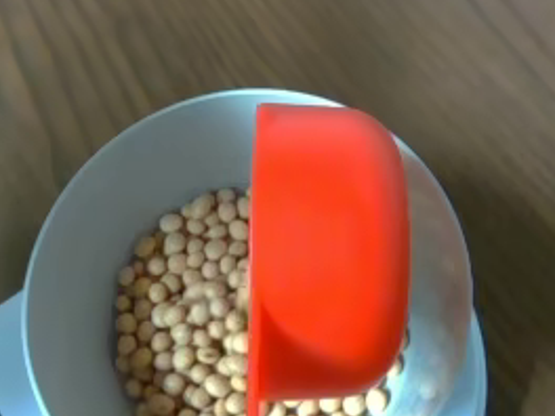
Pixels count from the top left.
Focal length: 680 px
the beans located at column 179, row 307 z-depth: 209 millimeters.
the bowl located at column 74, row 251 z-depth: 200 millimeters.
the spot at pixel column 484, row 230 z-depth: 263 millimeters.
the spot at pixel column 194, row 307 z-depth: 210 millimeters.
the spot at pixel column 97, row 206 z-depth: 205 millimeters.
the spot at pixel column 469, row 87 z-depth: 288 millimeters.
